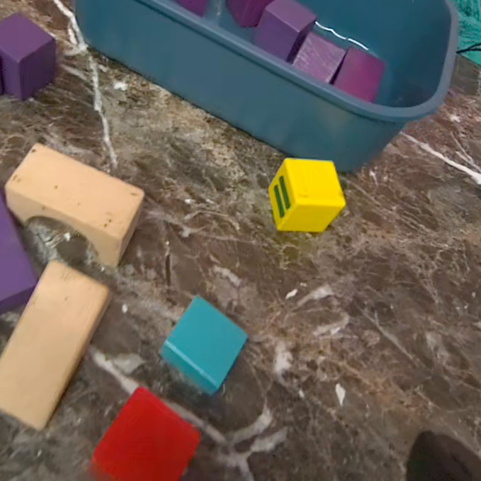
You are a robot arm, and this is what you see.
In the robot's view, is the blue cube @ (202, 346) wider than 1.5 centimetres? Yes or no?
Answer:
yes
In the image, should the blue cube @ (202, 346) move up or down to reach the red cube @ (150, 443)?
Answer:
down
